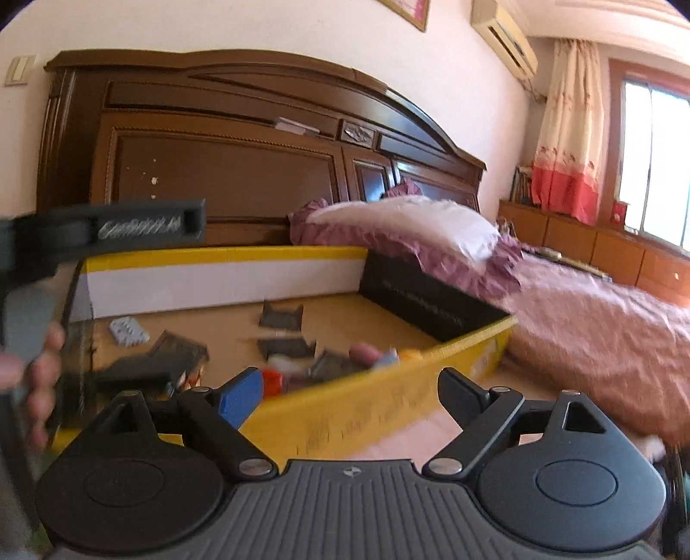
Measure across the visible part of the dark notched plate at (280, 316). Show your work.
Real size ≈ 6.2 cm
Edges: (261, 314), (302, 319)
Size in pixels = √((302 − 261)² + (319 − 314)²) = 41 px
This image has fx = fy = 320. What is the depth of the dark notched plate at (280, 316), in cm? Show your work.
Depth = focal length × real size / size in pixels = 320 × 6.2 / 41 = 48.4 cm
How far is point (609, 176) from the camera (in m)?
1.86
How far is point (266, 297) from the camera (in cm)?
52.7
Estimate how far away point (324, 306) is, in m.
0.56
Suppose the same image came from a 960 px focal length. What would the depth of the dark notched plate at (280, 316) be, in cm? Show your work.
Depth = focal length × real size / size in pixels = 960 × 6.2 / 41 = 145.2 cm
